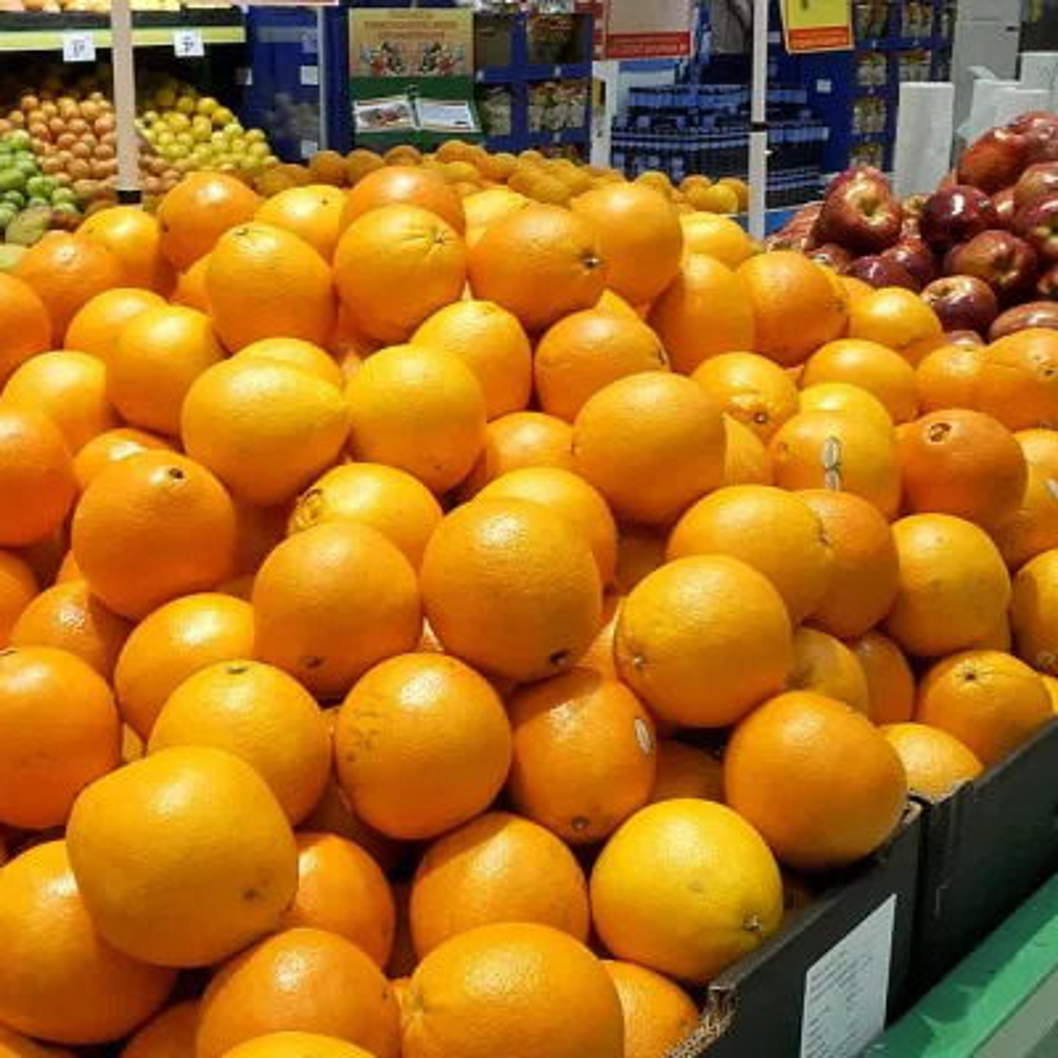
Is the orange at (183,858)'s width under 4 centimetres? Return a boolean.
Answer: false
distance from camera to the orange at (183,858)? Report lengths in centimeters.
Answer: 82.5 centimetres
